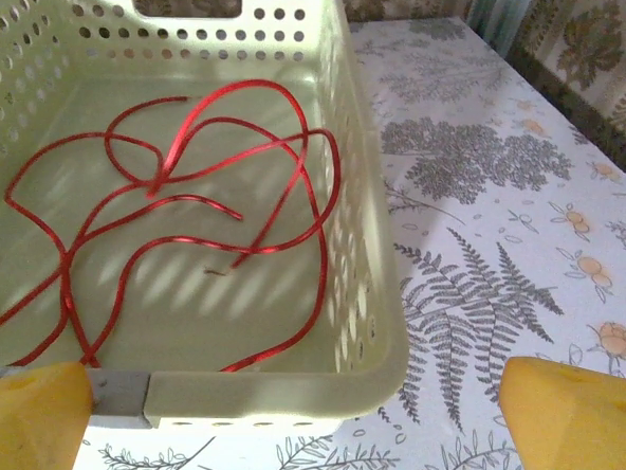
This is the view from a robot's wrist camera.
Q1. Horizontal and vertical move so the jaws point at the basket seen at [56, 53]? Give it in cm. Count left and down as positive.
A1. [16.7, -5.9]

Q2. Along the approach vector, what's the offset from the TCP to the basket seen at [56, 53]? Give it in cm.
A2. 24.9

